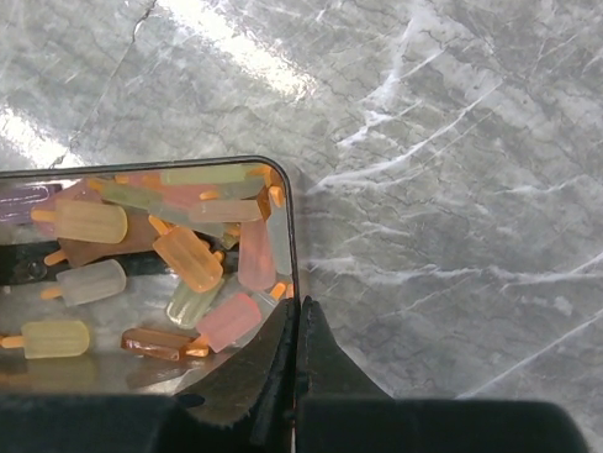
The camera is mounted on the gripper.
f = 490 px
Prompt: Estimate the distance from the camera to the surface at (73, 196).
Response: Roughly 8 inches

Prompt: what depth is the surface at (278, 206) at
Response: Roughly 7 inches

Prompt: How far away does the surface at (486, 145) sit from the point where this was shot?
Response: Roughly 7 inches

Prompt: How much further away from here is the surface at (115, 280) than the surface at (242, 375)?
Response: Roughly 4 inches

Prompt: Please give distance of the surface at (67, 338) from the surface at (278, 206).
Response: Roughly 4 inches

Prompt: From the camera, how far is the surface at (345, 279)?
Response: Roughly 8 inches

